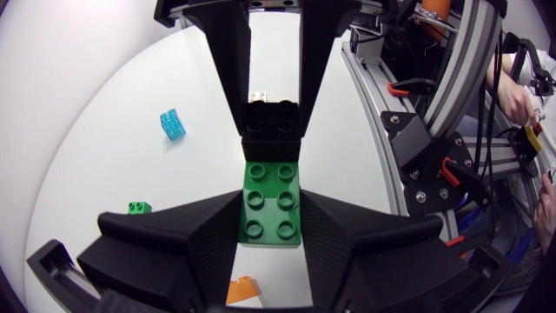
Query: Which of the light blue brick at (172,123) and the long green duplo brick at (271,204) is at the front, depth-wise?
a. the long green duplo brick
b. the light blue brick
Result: a
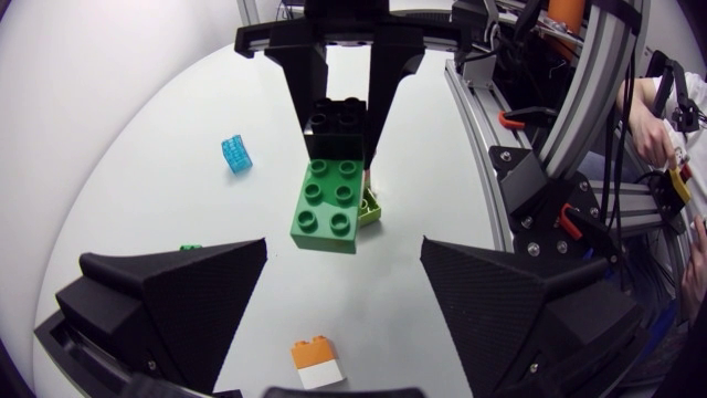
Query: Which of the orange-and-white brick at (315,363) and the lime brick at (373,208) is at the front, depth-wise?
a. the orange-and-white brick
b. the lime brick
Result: a
